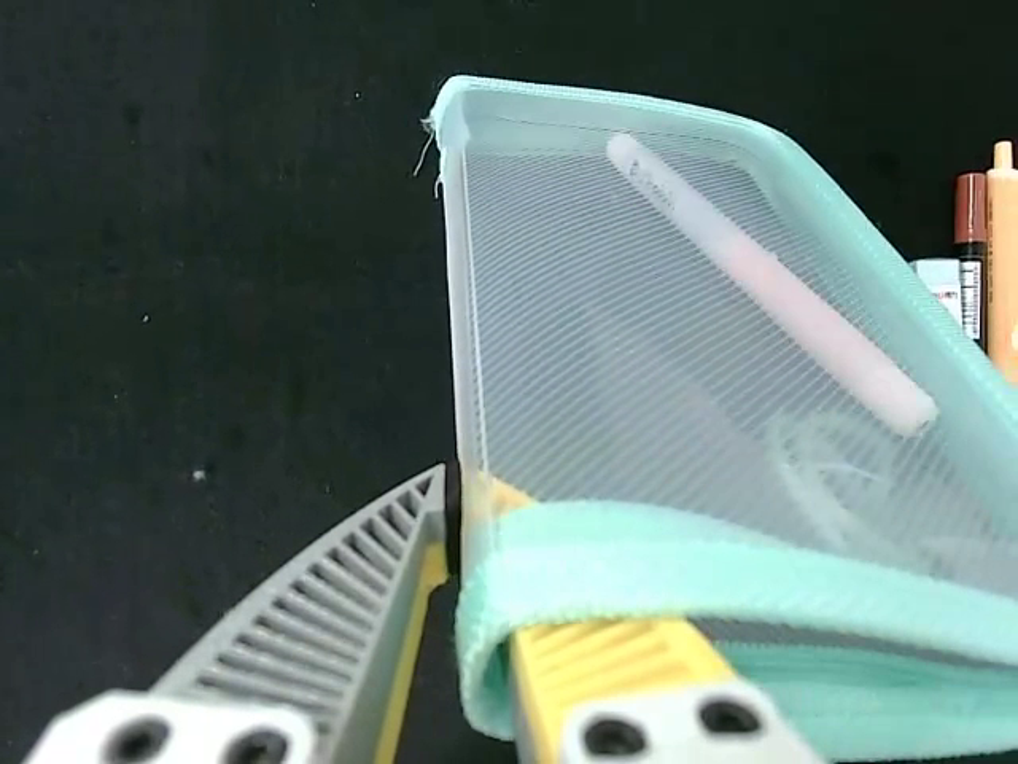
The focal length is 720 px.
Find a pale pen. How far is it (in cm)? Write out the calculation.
Position in the image: (762, 288)
Edge pixels: (608, 141), (926, 426)
Apparent size = sqrt((926 - 608)^2 + (426 - 141)^2) = 427 px
Real size ≈ 12.3 cm
Depth = focal length * real size / apparent size = 720 * 12.3 / 427 = 20.7 cm
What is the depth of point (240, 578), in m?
0.263
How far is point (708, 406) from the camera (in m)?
0.178
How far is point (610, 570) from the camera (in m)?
0.098
